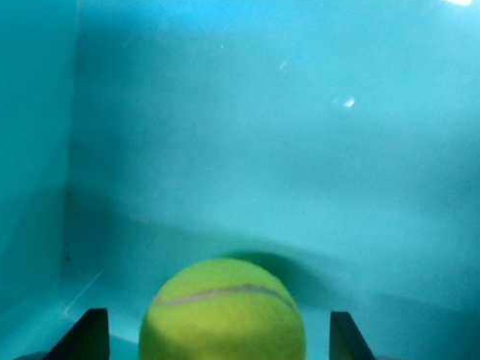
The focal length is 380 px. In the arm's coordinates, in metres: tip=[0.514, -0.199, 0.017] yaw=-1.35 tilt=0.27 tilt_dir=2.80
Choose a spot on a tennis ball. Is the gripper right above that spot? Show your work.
Tennis ball: pixel (221, 341)
Spot straight below the gripper: (222, 319)
Offset right in the image ≈ 0.007 m
Offset up in the image ≈ 0.017 m (measured parallel to the ground, though from here the point appears below the landing spot)
Image right, in the arm's axes = (cos(yaw), sin(yaw)) = (cos(-1.35), sin(-1.35)) = (0.219, -0.976)
Image up, in the arm's axes = (-sin(yaw), cos(yaw)) = (0.976, 0.219)
Move = offset right * image right + offset up * image up = 0.007 * (0.219, -0.976) + 0.017 * (0.976, 0.219) = (0.018, -0.003) m
Goal = tip + move = (0.514, -0.199) + (0.018, -0.003) = (0.532, -0.202) m
Distance to move = sqrt(0.018^2 + (-0.003)^2) = 0.018 m
Lined up (within 0.02 m)? 0.018 < 0.02, so yes
